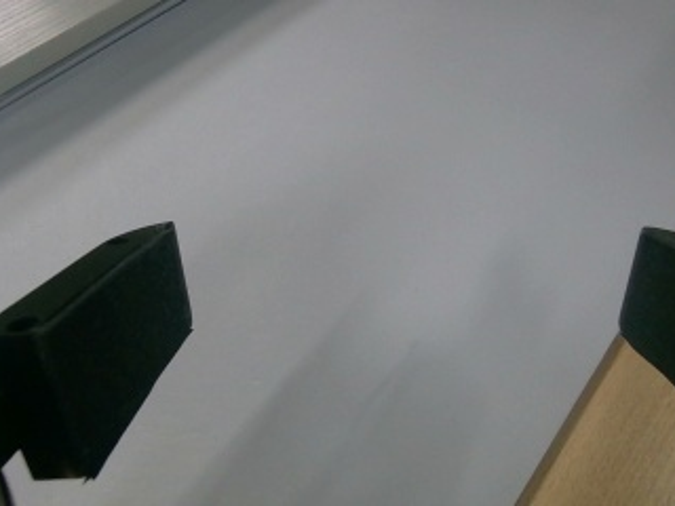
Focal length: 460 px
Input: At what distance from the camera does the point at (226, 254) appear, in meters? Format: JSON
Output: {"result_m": 0.160}
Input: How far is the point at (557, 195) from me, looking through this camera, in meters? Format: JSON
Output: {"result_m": 0.159}
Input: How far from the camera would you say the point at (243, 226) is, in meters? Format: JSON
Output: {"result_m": 0.166}
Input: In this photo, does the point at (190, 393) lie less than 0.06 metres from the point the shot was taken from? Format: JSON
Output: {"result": false}
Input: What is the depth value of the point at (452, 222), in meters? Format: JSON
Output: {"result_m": 0.157}
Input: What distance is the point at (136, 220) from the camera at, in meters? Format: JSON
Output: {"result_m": 0.172}
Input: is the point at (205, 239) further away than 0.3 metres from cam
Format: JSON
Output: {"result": false}
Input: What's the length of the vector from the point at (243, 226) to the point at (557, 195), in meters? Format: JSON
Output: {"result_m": 0.113}
